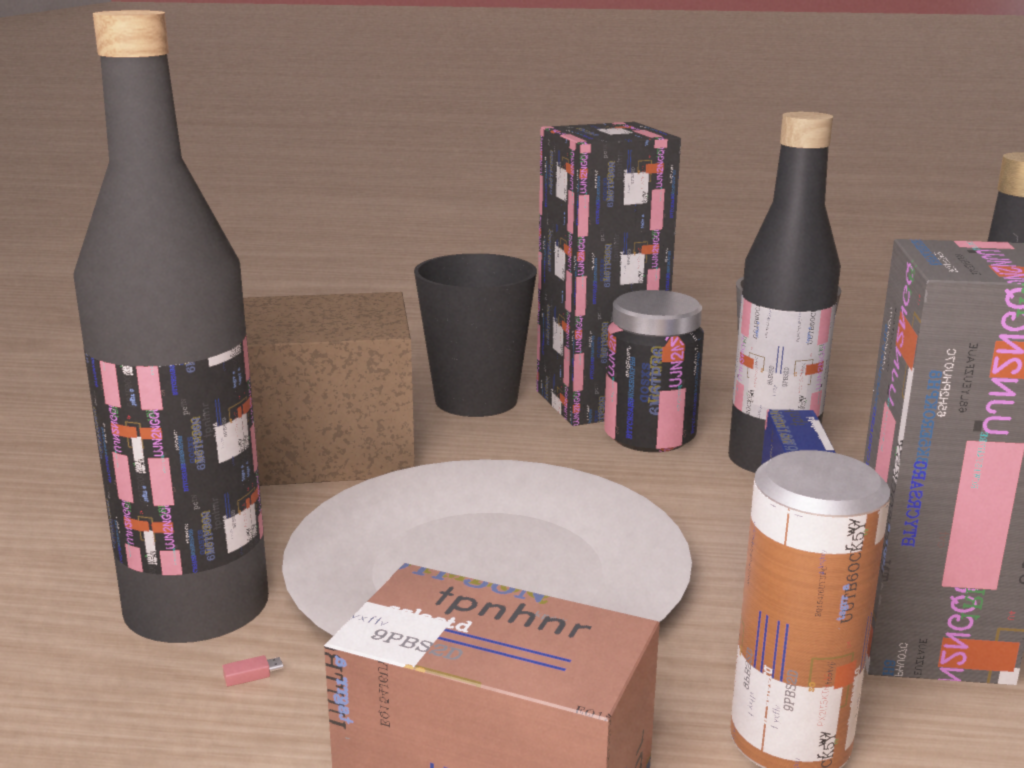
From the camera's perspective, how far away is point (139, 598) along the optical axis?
56.9 centimetres

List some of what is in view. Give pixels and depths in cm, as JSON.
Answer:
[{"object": "plate", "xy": [489, 538], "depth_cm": 66.5}, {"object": "bottle", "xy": [787, 293], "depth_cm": 70.5}]

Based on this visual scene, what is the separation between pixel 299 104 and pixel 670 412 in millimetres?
1689

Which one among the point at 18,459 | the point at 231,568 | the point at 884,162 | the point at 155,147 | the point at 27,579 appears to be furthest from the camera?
the point at 884,162

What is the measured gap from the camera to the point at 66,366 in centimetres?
92.8

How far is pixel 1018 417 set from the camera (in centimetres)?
49.5

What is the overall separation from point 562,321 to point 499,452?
4.24 inches

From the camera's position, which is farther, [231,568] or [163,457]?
[231,568]

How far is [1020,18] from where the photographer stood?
4.513 meters

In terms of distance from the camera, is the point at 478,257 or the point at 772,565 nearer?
the point at 772,565

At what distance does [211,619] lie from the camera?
0.573 metres

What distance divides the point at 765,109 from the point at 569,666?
6.513 ft

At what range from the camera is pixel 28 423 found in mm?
822

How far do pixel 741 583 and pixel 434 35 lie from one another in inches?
129.82

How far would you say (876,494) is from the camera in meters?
0.442

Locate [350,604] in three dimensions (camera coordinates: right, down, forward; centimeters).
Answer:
(-8.4, 11.4, 58.7)

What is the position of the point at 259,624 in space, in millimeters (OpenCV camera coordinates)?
(-131, 125, 589)

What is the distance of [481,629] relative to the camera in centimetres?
45.3
